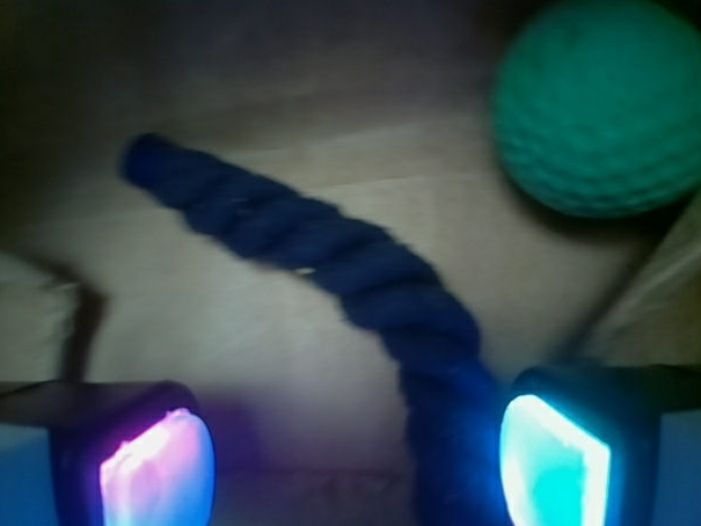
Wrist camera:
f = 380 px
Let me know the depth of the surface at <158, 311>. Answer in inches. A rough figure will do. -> 3
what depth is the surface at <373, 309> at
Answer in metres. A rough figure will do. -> 0.07
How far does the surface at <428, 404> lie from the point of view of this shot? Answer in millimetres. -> 67
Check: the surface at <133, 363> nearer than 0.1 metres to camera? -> Yes.
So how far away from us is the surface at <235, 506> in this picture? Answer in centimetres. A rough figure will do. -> 8
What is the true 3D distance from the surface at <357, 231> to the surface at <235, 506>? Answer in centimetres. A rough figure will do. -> 6
